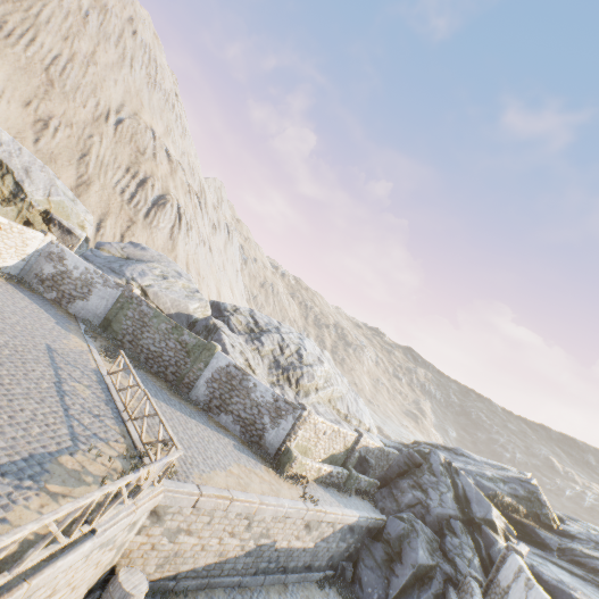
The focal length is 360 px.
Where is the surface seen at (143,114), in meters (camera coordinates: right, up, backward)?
(-27.62, 32.68, -62.05)

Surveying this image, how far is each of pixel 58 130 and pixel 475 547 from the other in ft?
181

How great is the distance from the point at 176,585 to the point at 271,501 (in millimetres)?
3931

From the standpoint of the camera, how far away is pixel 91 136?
46.4m

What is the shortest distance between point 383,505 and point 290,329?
54.5 feet

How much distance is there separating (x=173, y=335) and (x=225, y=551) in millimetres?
10969

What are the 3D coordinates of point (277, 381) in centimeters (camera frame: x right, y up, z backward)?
(-160, -569, -2538)

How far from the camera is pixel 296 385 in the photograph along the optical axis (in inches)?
1035

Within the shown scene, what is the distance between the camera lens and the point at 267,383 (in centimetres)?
2402

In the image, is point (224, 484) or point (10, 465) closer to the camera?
point (10, 465)

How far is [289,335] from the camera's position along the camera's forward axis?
32.4 meters

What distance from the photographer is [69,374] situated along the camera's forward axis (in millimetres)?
13461

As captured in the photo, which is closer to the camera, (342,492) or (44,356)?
(44,356)

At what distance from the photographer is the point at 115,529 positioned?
319 inches

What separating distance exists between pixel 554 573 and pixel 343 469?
39.0 ft

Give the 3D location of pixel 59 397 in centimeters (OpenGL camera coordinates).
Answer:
(-789, -320, -1153)

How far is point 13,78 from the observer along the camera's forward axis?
39.5 meters

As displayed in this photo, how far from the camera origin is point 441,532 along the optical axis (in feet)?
65.5

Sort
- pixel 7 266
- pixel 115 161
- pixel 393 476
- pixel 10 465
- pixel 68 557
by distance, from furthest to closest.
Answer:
pixel 115 161 > pixel 393 476 > pixel 7 266 > pixel 10 465 > pixel 68 557

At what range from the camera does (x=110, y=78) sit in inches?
2223

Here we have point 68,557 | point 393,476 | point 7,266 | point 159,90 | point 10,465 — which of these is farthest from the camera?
point 159,90

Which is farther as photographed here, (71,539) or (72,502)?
(71,539)

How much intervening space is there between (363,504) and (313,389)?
27.6ft
